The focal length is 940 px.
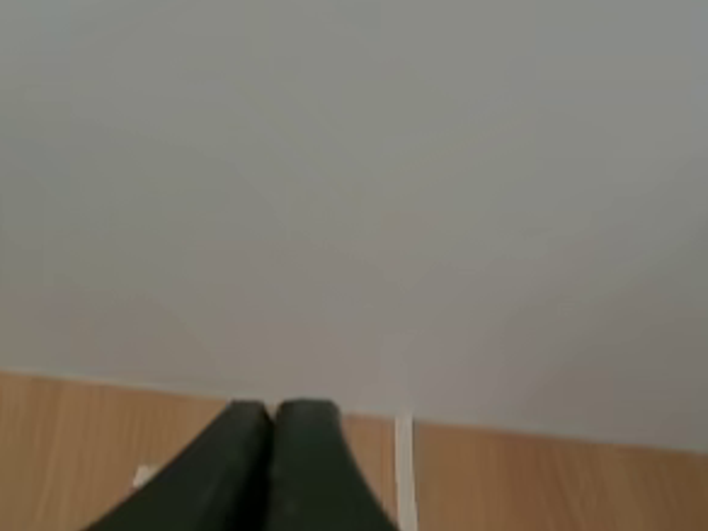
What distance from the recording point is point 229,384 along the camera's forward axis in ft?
2.093

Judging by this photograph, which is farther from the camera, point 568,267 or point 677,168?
point 568,267

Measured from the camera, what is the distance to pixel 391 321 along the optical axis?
1.942ft

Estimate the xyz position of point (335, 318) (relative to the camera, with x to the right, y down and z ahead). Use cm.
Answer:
(-1.1, 3.2, 59.0)

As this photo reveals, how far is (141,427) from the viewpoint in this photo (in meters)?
0.618

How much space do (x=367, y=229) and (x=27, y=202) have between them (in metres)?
0.188

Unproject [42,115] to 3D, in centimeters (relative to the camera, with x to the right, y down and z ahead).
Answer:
(-15.8, -7.7, 47.8)

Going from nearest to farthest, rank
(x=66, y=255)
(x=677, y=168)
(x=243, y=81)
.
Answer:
(x=243, y=81) → (x=677, y=168) → (x=66, y=255)

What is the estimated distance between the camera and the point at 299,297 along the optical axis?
57.5 cm

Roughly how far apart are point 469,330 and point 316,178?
0.513 feet

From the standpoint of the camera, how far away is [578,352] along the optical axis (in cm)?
61.3

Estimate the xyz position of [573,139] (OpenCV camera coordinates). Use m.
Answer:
(0.116, -0.067, 0.491)

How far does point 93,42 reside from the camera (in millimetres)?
447

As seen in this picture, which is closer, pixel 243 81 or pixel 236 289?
pixel 243 81

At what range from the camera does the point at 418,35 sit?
0.445 m

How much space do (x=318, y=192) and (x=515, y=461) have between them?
0.260m

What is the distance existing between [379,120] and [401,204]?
0.060 metres

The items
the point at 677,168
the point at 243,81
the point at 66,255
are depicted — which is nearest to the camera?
the point at 243,81

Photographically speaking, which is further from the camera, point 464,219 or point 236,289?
point 236,289

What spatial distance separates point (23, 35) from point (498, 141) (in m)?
0.242

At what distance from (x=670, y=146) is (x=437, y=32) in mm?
147

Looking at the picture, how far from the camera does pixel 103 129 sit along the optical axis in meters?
0.485

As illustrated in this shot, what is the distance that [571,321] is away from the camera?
59.2 centimetres
